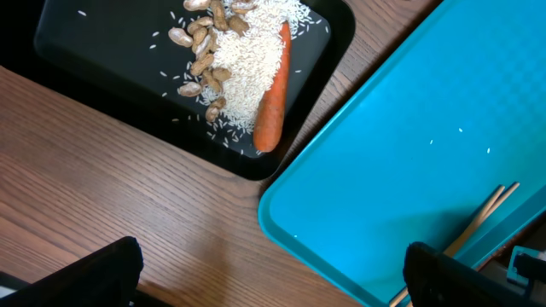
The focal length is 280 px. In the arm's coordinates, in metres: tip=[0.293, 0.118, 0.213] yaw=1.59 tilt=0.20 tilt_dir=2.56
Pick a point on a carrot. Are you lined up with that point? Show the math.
Carrot: at (270, 118)
Spot straight below the gripper: (251, 130)
Offset right in the image ~ 0.018 m
Offset up in the image ~ 0.014 m
Image right, in the arm's axes = (cos(yaw), sin(yaw)) = (cos(1.59), sin(1.59)) = (-0.019, 1.000)
Image up, in the arm's axes = (-sin(yaw), cos(yaw)) = (-1.000, -0.019)
Move = offset right * image right + offset up * image up = 0.018 * (-0.019, 1.000) + 0.014 * (-1.000, -0.019) = (-0.014, 0.018) m
New position = tip + move = (0.293, 0.118) + (-0.014, 0.018) = (0.279, 0.136) m
Length of the move = sqrt((-0.014)**2 + 0.018**2) = 0.023 m
Lined up (within 0.02 m)? 0.023 >= 0.02, so no
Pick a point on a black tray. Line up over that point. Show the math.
Black tray: at (108, 77)
Spot straight below the gripper: (251, 130)
Offset right in the image ~ -0.140 m
Offset up in the image ~ 0.053 m
Image right, in the arm's axes = (cos(yaw), sin(yaw)) = (cos(1.59), sin(1.59)) = (-0.019, 1.000)
Image up, in the arm's axes = (-sin(yaw), cos(yaw)) = (-1.000, -0.019)
Move = offset right * image right + offset up * image up = -0.140 * (-0.019, 1.000) + 0.053 * (-1.000, -0.019) = (-0.050, -0.141) m
New position = tip + move = (0.293, 0.118) + (-0.050, -0.141) = (0.243, -0.023) m
Length of the move = sqrt((-0.050)**2 + (-0.141)**2) = 0.150 m
Already lined up (within 0.02 m)? 0.150 >= 0.02, so no
